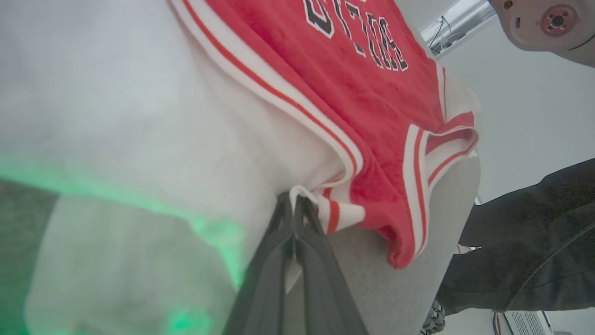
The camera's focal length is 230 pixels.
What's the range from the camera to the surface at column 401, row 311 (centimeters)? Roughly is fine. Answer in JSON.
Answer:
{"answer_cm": 14}
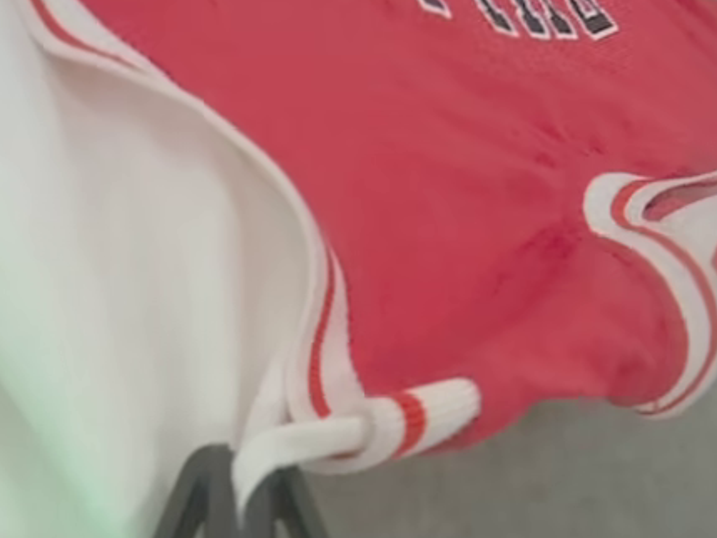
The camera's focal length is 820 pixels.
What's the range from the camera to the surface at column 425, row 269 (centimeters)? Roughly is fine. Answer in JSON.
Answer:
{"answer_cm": 20}
